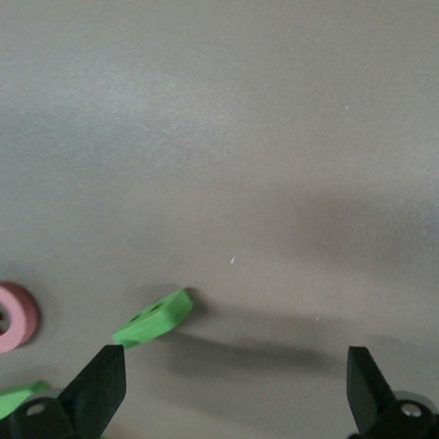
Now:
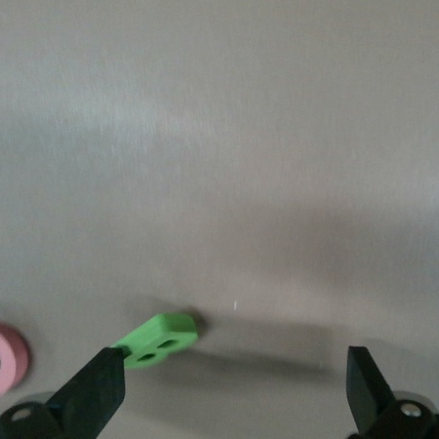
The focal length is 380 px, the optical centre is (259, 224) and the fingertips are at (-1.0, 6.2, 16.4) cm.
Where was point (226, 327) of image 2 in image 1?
[227, 308]
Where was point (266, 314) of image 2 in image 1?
[267, 297]
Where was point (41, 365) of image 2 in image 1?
[49, 323]
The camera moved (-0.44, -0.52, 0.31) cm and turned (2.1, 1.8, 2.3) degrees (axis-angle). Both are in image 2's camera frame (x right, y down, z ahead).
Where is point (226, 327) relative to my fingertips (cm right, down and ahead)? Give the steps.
Same point in image 1: (227, 308)
Lens distortion: small
Corrected for the turn = (227, 308) rotated by (-2.1, -1.8, -2.3) degrees = (218, 324)
Disparity in x = 218 - 226 = -8 px, too small to triangulate
Depth ~ 16.1 cm
Right of the camera = (x - centre x) * depth / focal length = (226 - 259) * 16.1 / 380 = -1.4 cm
Down from the camera = (y - centre y) * depth / focal length = (327 - 224) * 16.1 / 380 = 4.4 cm
Offset = (right, down, depth) - fingertips = (-1.4, 4.4, 16.1) - (-1.0, 6.2, 16.4) = (-0.4, -1.8, -0.3) cm
Between the fingers? no
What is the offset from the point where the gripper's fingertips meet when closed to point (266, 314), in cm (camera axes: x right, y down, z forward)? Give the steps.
Same point in image 1: (267, 297)
Lens distortion: small
Corrected for the turn = (267, 297) rotated by (-2.1, -1.8, -2.3) degrees = (258, 311)
Disparity in x = 258 - 266 = -8 px, too small to triangulate
Depth ~ 16.0 cm
Right of the camera = (x - centre x) * depth / focal length = (266 - 259) * 16.0 / 380 = 0.3 cm
Down from the camera = (y - centre y) * depth / focal length = (314 - 224) * 16.0 / 380 = 3.8 cm
Offset = (right, down, depth) - fingertips = (0.3, 3.8, 16.0) - (-1.0, 6.2, 16.4) = (1.3, -2.4, -0.4) cm
Between the fingers? no
